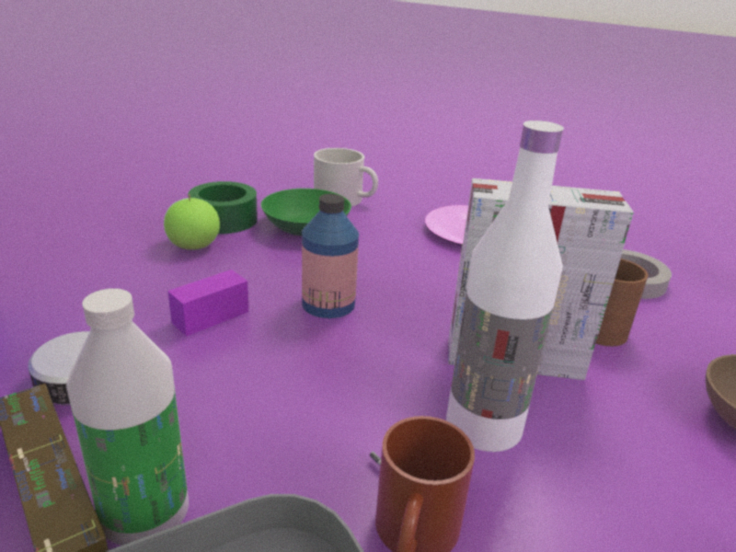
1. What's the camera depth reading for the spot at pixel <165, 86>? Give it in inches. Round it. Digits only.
72
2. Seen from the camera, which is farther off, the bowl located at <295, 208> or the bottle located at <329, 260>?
bowl
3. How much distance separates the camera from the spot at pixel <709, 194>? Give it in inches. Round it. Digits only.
49
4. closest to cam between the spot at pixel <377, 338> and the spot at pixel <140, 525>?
spot at pixel <140, 525>
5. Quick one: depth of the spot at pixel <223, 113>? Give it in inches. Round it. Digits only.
63
